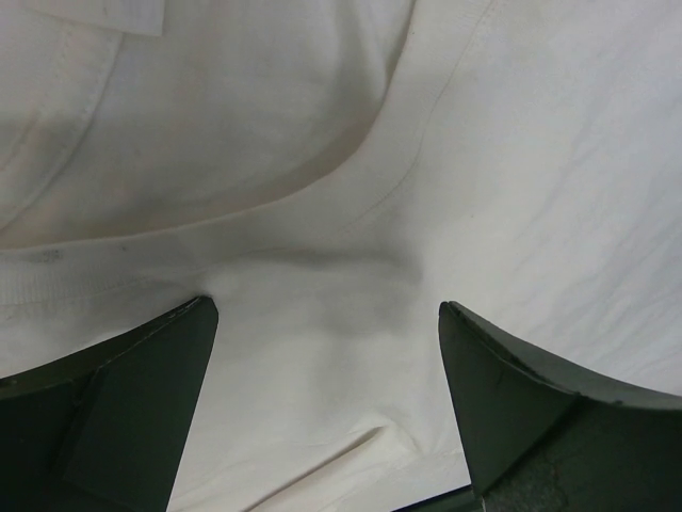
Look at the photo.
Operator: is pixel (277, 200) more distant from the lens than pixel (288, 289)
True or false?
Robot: False.
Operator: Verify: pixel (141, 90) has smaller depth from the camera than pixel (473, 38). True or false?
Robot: True.
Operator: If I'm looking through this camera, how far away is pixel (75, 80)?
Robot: 0.095 m.
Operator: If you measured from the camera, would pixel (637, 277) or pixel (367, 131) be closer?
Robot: Pixel (367, 131).
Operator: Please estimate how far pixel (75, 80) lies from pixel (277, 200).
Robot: 0.060 m.
